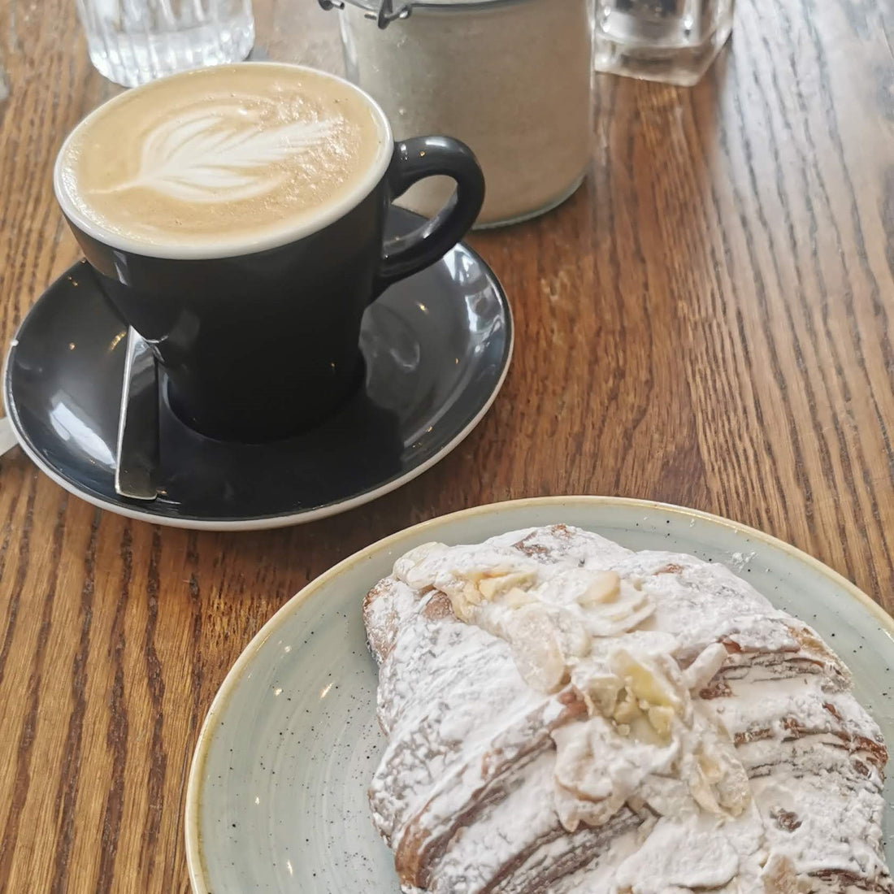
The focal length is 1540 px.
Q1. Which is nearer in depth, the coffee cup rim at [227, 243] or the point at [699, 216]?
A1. coffee cup rim at [227, 243]

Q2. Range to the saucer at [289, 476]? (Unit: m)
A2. 0.454

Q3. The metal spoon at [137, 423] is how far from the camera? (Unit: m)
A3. 0.465

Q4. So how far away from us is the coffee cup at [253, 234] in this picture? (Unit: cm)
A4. 42.2

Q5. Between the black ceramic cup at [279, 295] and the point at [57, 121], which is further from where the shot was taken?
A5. point at [57, 121]

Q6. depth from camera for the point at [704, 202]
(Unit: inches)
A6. 22.4

